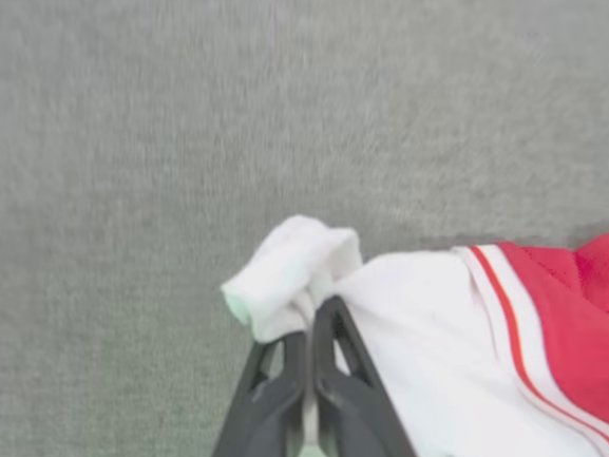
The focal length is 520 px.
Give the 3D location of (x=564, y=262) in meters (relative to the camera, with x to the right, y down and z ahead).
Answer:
(0.087, 0.011, 0.171)

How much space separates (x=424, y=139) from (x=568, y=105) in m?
0.06

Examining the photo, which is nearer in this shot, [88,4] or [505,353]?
[505,353]

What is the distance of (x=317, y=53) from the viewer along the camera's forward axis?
0.619ft

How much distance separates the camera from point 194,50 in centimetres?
18.7

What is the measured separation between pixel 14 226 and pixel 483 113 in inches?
6.62

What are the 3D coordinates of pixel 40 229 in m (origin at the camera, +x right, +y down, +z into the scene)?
(-0.088, 0.000, 0.174)

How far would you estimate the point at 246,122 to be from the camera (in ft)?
0.60

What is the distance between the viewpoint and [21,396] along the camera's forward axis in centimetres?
16.4

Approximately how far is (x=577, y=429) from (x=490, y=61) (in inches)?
5.04

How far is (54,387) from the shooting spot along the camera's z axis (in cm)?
16.5

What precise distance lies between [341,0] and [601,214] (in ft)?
0.40

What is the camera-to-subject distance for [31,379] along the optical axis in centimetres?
16.5

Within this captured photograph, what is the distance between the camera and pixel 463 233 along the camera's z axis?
0.584 ft

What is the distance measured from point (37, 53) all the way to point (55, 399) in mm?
121

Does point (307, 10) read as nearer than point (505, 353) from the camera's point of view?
No

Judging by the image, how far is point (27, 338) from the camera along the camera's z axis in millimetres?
167

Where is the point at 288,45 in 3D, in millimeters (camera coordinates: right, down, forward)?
(-6, -67, 189)

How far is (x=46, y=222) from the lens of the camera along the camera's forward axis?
17.4cm

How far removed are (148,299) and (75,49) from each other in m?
0.09
